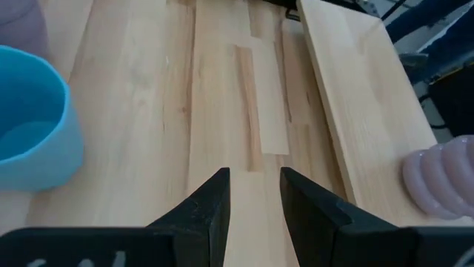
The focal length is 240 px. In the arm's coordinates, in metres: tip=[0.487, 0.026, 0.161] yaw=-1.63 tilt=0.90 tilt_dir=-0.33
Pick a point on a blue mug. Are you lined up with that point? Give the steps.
Blue mug: at (29, 141)
Going straight down, the gripper lands at: (194, 224)
Gap right in the image ~ -0.166 m
Gap up in the image ~ 0.066 m
Image right, in the arm's axes = (cos(yaw), sin(yaw)) = (cos(-1.63), sin(-1.63)) = (-0.059, -0.998)
Image up, in the arm's axes = (-sin(yaw), cos(yaw)) = (0.998, -0.059)
Move = gap right * image right + gap up * image up = -0.166 * (-0.059, -0.998) + 0.066 * (0.998, -0.059) = (0.076, 0.162) m
New position = tip + move = (0.487, 0.026) + (0.076, 0.162) = (0.563, 0.188) m
Length of the move = sqrt(0.076**2 + 0.162**2) = 0.179 m
Lined up (within 0.02 m)? 0.179 >= 0.02, so no
